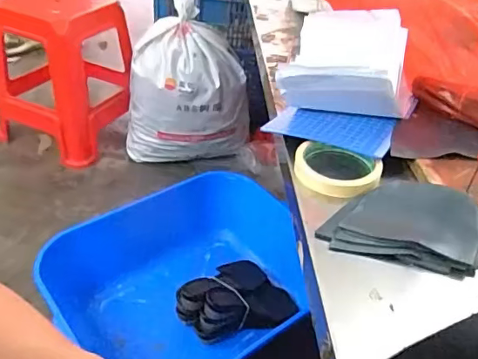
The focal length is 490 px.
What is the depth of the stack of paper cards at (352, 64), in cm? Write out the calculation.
Edge pixels: (276, 74), (404, 75)
True size ≈ 15.1 cm
Size in the image = sqrt((404 - 276)^2 + (75 - 74)^2) = 128 px
Depth = focal length * true size / size in the image = 490 * 15.1 / 128 = 57.8 cm
